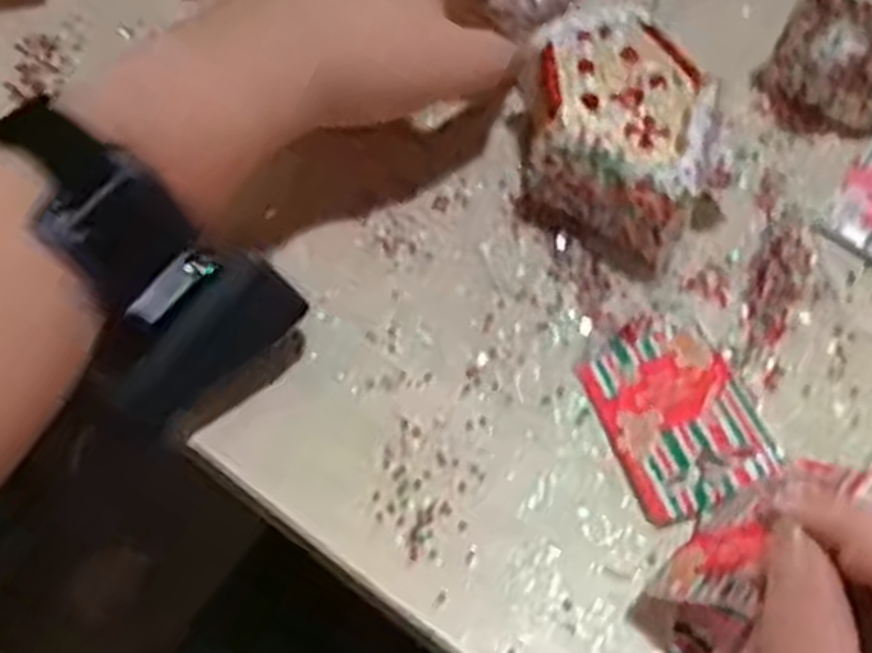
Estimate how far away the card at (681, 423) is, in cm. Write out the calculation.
Endpoints: (625, 325), (722, 504)
Physical span ≈ 6.6 cm
Span in the image = √((722 - 625)² + (504 - 325)²) = 204 px
Focal length ≈ 1080 px
Distance from the camera = focal length · physical span / span in the image = 1080 · 6.6 / 204 = 34.9 cm
